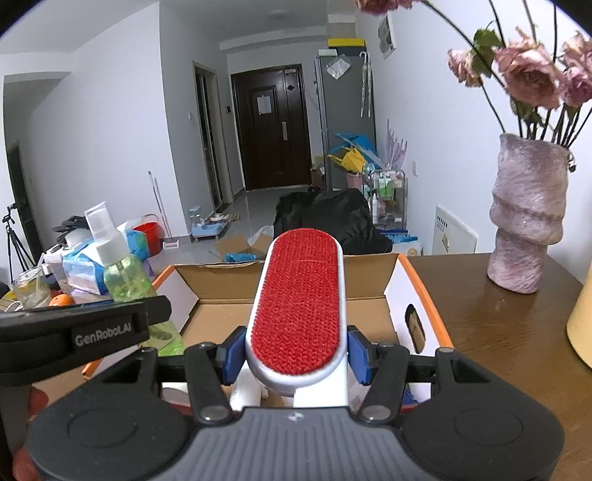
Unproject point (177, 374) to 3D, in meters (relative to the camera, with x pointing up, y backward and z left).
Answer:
(-0.038, -0.086, 0.042)

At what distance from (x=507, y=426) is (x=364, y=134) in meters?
2.916

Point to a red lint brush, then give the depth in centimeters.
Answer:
[298,303], 13.8 centimeters

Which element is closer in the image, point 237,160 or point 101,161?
point 101,161

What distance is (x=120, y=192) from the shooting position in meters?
2.430

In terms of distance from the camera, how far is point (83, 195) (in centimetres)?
244.5

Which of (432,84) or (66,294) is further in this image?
(432,84)

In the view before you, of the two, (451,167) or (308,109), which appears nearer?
(451,167)

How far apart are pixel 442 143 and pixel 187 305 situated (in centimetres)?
128.6

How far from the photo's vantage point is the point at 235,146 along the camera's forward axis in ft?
13.527

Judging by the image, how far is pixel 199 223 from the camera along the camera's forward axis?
278.2 cm

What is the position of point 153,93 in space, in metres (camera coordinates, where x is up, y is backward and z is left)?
(1.646, -1.971, 1.358)

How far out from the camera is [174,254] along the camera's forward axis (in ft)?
8.251

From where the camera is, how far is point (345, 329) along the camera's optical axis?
126 mm

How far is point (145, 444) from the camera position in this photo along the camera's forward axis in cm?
4.0

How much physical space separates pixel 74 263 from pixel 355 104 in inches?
109.76

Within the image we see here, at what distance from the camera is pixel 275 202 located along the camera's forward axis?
12.117 ft

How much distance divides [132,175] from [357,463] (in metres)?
3.021
